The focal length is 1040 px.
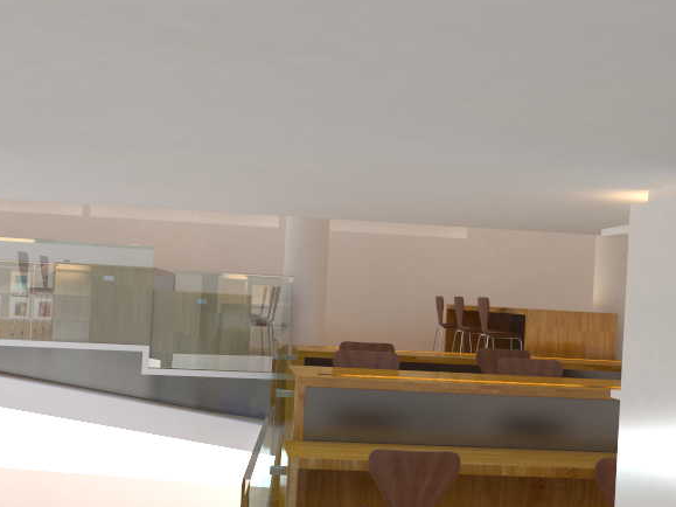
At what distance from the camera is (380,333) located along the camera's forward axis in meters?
11.9

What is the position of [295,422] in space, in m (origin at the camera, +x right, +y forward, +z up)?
(-0.20, 5.00, -0.82)

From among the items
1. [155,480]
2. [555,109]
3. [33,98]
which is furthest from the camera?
[155,480]

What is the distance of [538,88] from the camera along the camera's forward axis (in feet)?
3.72

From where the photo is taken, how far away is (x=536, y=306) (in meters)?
12.1

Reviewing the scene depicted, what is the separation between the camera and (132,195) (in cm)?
274

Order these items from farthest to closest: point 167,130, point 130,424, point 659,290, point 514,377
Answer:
point 130,424, point 514,377, point 659,290, point 167,130

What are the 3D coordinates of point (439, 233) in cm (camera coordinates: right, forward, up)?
(120, 1227, 24)

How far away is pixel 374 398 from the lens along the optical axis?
5.06 meters

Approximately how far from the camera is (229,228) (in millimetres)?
11799

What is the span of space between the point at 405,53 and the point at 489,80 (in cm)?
14

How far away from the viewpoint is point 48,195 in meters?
2.88

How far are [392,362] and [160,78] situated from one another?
4869 mm

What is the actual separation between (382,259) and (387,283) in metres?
0.28

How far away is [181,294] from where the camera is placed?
26.3 feet

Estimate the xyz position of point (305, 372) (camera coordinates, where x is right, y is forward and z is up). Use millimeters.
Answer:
(-168, 5306, -610)

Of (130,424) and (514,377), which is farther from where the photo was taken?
(130,424)

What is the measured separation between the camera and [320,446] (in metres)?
4.83

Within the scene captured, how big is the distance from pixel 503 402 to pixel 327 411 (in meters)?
0.88

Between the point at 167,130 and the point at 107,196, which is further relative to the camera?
the point at 107,196

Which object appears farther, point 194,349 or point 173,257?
point 173,257

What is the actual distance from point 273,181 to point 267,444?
7.58 ft

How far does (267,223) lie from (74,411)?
468 centimetres
